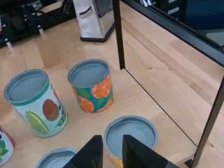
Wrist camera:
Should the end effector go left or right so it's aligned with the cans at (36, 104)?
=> left
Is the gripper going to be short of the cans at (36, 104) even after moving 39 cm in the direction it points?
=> no
